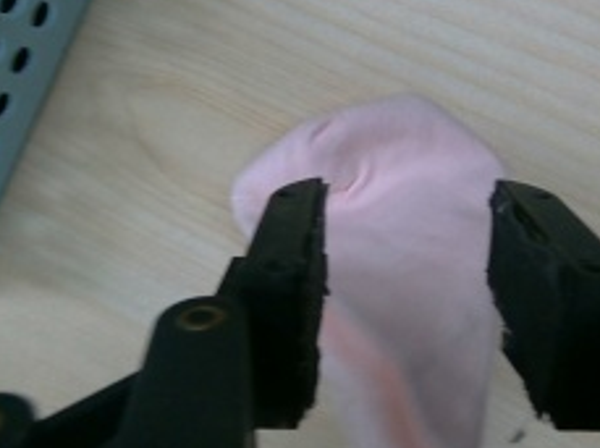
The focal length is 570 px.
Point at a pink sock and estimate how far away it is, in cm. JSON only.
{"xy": [410, 171], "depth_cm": 18.8}
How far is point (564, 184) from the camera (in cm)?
18.9
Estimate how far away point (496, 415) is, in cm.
19.1
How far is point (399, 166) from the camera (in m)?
0.19
